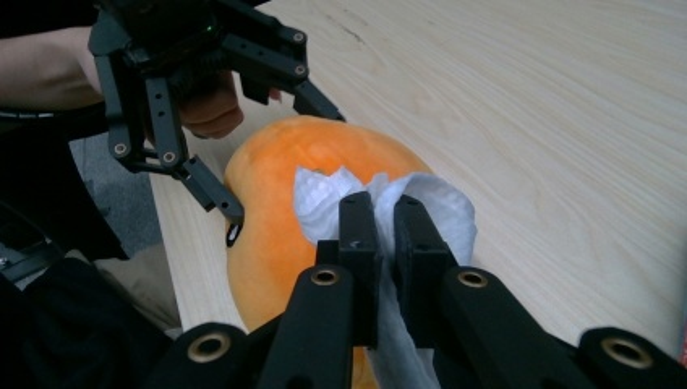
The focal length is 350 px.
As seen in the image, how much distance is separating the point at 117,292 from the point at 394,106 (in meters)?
0.314

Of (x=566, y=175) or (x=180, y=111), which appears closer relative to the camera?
(x=180, y=111)

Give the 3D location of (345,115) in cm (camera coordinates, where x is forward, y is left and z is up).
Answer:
(32.7, -0.2, 7.3)

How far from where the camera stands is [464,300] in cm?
6.1

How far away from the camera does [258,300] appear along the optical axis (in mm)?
130

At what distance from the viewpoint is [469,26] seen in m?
0.389

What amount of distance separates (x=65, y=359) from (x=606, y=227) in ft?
1.234

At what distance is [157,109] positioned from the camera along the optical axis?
17.3 centimetres

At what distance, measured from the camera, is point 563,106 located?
11.39 inches

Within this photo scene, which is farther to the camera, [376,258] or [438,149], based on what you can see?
[438,149]

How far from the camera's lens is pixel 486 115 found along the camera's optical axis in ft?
0.973

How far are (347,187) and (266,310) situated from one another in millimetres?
54

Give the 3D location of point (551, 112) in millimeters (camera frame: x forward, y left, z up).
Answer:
(287, -171, 67)

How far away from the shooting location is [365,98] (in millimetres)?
339

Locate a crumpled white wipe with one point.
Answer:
[430, 201]

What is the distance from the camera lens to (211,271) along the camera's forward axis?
0.245m

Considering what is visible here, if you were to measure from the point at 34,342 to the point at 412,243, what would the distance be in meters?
0.318

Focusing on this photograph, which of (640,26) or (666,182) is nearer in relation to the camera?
(666,182)
